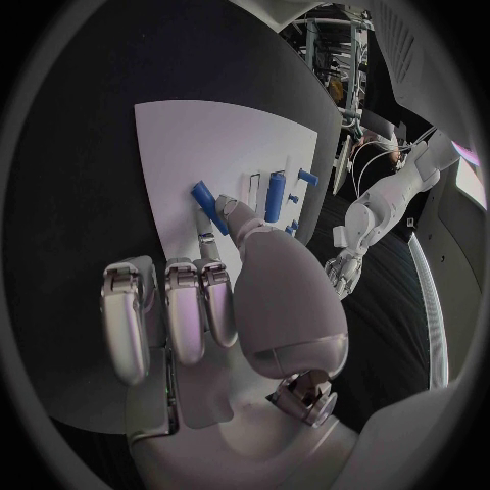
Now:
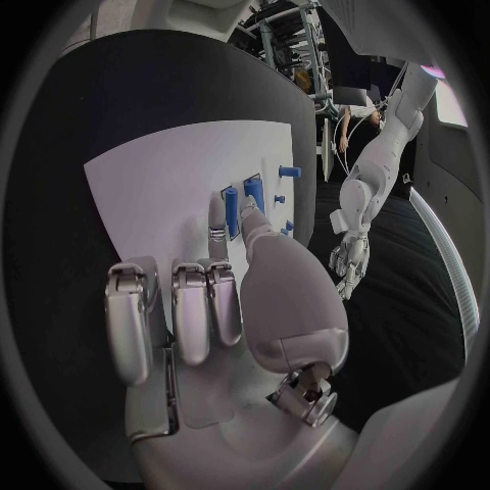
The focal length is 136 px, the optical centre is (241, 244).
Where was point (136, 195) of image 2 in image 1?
[178, 154]
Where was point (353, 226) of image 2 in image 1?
[352, 245]
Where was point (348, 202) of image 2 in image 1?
[352, 223]
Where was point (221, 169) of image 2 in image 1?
[253, 156]
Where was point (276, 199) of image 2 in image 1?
[290, 197]
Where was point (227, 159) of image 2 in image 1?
[260, 148]
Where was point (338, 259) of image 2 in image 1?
[331, 270]
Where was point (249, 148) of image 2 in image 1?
[280, 144]
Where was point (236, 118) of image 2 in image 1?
[275, 113]
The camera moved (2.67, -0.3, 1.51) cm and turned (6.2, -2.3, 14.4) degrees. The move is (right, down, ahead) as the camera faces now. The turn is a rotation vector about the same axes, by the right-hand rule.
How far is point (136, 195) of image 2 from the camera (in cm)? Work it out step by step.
Match in image 1: (178, 154)
Lens distortion: too large to triangulate
Depth: about 9.2 cm
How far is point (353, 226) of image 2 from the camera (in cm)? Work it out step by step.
Match in image 1: (352, 245)
Lens distortion: too large to triangulate
Depth: about 26.3 cm
